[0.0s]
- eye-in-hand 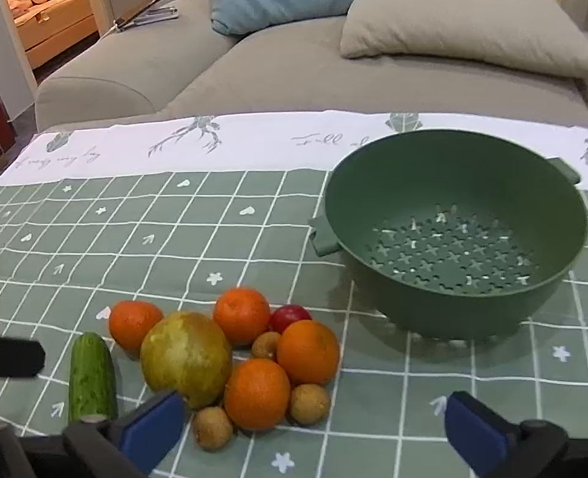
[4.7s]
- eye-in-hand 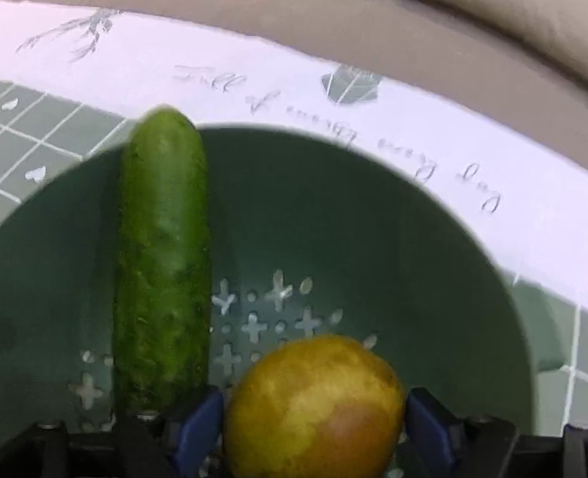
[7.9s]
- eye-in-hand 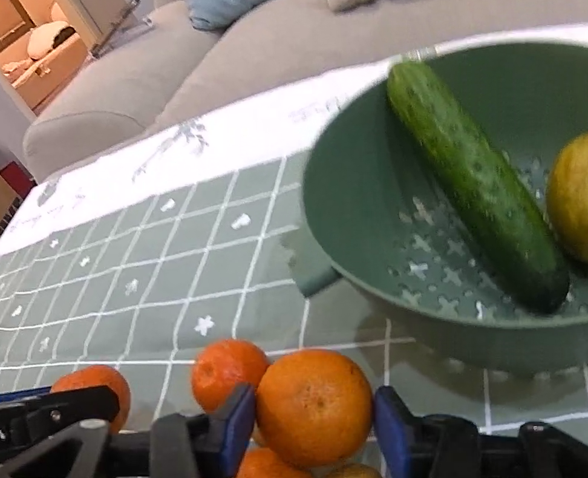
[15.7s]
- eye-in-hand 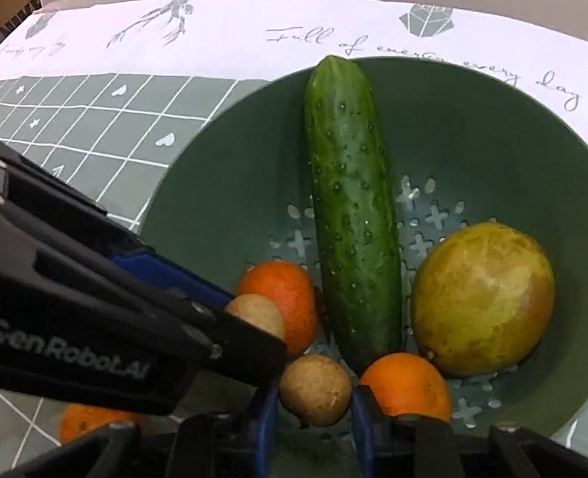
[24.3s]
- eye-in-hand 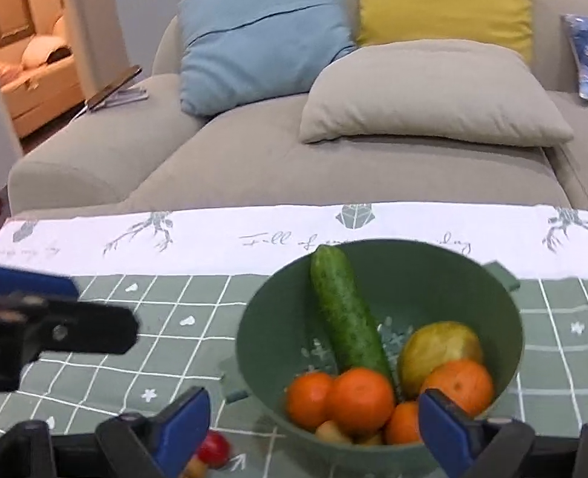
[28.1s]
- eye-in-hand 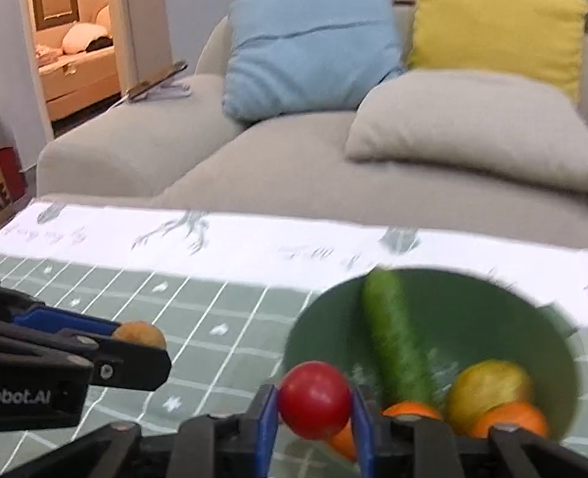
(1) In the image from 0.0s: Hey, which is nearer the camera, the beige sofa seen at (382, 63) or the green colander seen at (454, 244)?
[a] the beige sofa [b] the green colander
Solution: b
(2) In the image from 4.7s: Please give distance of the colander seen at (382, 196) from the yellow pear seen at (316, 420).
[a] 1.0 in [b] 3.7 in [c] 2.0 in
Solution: b
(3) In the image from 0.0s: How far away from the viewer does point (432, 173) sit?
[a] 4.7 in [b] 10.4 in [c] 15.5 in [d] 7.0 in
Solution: c
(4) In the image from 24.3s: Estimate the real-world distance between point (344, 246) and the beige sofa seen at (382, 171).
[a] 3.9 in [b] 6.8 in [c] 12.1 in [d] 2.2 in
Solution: c
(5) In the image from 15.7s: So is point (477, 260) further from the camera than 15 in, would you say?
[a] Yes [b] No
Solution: b
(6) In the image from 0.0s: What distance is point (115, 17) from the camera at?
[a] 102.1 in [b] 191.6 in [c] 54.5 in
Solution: a
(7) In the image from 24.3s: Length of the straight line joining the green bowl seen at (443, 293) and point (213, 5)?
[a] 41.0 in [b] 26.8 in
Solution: a
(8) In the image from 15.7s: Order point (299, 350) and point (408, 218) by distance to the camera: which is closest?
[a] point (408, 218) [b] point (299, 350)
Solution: b
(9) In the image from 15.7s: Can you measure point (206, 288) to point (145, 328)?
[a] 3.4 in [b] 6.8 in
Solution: a
